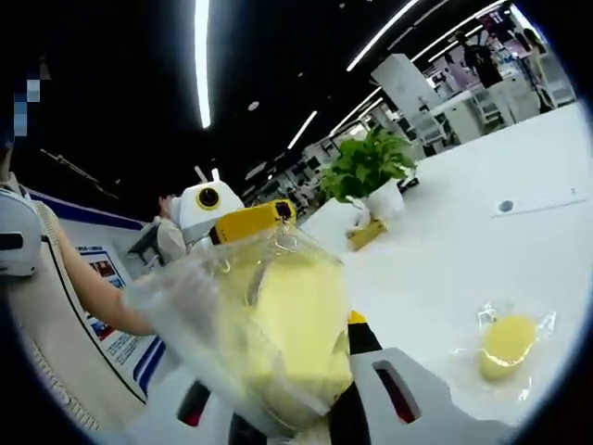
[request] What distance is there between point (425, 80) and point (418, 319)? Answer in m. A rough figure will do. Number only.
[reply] 5.7
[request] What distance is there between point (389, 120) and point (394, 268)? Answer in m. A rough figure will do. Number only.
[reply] 5.3
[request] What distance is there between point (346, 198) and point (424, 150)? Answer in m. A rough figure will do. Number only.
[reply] 3.1
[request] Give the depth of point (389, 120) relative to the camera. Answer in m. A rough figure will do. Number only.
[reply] 4.3
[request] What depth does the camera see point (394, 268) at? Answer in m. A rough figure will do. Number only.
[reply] 0.4
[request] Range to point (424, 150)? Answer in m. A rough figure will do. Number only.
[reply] 2.8
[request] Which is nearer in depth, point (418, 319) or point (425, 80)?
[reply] point (418, 319)
